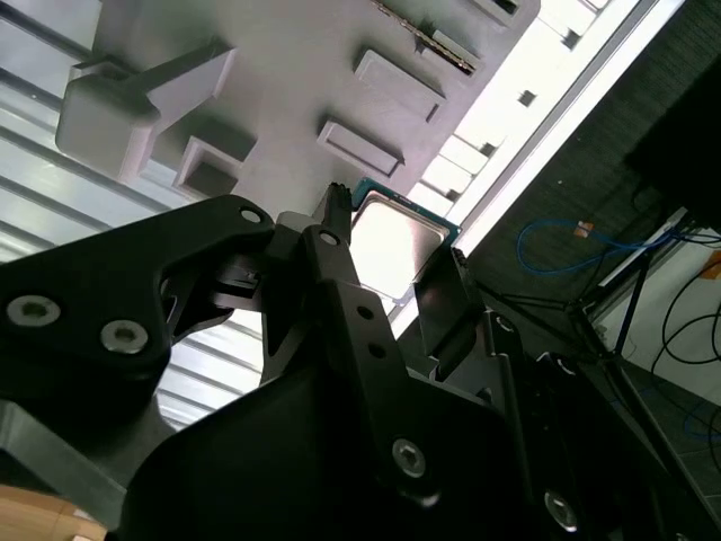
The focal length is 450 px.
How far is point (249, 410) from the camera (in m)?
0.068
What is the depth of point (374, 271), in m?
0.152
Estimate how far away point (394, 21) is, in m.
0.257
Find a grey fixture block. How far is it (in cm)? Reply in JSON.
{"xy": [379, 72], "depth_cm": 26.3}
